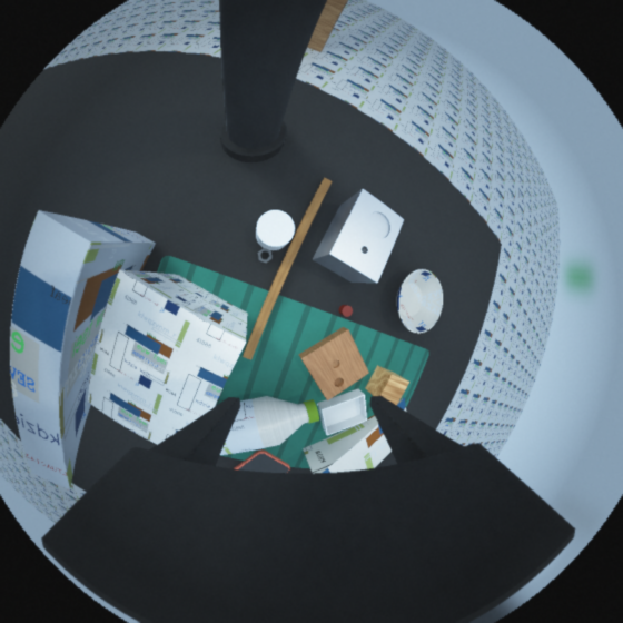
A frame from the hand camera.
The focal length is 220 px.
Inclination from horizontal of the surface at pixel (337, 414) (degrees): 0
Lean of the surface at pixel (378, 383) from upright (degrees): 0
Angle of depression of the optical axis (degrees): 73
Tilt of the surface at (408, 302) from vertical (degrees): 90
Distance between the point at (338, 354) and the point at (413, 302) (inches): 6
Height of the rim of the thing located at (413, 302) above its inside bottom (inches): 1
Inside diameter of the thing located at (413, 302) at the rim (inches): 4
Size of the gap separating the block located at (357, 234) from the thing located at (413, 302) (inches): 2
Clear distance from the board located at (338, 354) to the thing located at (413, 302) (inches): 3
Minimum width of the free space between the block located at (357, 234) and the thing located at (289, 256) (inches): 1
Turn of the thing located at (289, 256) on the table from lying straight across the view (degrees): 66
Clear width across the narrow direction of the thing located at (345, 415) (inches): 2
